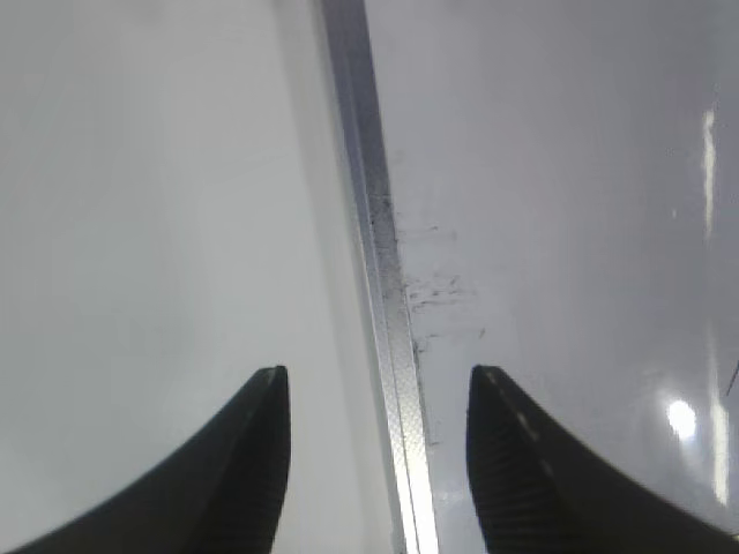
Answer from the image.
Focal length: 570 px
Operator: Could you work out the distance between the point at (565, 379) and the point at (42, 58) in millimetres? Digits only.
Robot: 262
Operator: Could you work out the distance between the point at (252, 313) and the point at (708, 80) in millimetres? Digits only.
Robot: 229
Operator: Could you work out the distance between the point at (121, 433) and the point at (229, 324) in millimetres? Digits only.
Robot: 67
